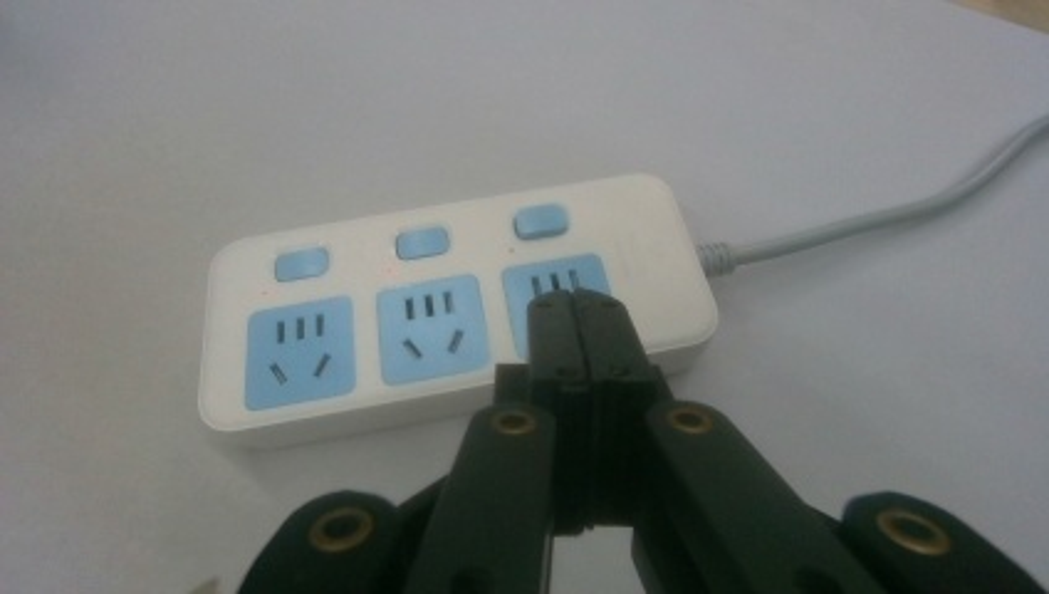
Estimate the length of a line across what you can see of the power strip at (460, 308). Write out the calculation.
Actual size: about 16.4 cm
Endpoints: (202, 351), (698, 269)
Size in the image = sqrt((698 - 202)^2 + (351 - 269)^2) = 503 px
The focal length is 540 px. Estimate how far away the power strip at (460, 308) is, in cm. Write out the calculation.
Distance = focal length * actual size / size in the image = 540 * 16.4 / 503 = 17.6 cm
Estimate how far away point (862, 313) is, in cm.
20.5
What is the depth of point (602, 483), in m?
0.083
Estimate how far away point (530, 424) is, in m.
0.075
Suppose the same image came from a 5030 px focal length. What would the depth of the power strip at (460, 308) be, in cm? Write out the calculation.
Distance = focal length * actual size / size in the image = 5030 * 16.4 / 503 = 164.0 cm
